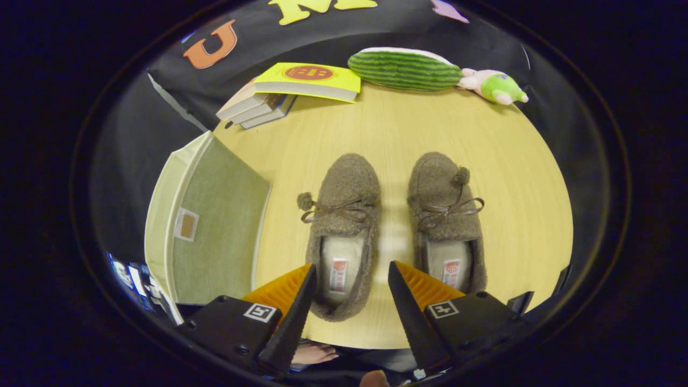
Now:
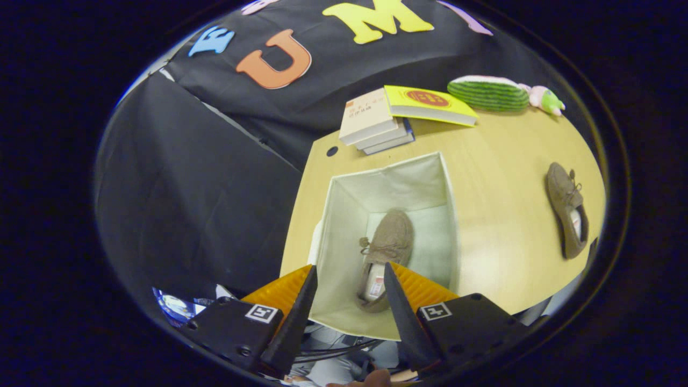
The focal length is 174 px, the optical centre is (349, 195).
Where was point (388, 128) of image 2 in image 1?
[253, 104]
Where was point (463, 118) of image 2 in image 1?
[339, 93]
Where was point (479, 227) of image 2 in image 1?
[282, 217]
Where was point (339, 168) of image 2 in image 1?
[224, 142]
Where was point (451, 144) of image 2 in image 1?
[312, 121]
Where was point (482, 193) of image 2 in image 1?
[305, 178]
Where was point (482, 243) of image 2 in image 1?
[279, 237]
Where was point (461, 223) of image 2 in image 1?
[268, 208]
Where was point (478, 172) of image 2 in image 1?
[316, 152]
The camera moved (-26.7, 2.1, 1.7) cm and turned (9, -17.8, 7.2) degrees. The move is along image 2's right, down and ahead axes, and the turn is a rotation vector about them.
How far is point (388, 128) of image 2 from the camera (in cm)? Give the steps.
In image 1: (253, 104)
Lens distortion: too large to triangulate
Estimated depth: about 42.8 cm
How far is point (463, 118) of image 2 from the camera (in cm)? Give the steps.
In image 1: (339, 93)
Lens distortion: too large to triangulate
Estimated depth: about 35.7 cm
